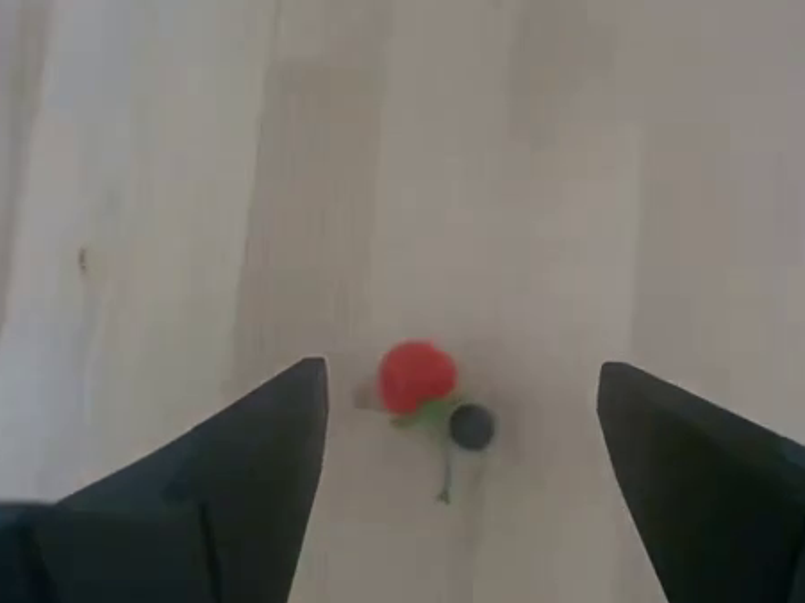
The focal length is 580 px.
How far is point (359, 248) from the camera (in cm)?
21.7
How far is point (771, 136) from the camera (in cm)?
20.7
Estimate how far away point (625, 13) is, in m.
0.22
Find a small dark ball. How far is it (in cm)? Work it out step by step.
Location: (473, 420)
Edges: (472, 404), (472, 450)
Span in pixels = 450 - 404 = 46 px
Real span ≈ 1.6 cm
Distance = focal length × real span / span in pixels = 580 × 1.6 / 46 = 20.2 cm
